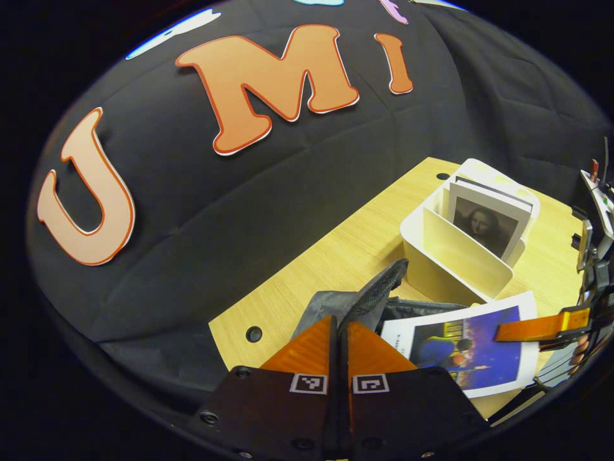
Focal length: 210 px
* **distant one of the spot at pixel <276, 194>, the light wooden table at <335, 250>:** The light wooden table at <335, 250>.
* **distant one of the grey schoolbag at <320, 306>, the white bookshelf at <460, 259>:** The grey schoolbag.
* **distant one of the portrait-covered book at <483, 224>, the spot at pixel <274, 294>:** The spot at pixel <274, 294>.
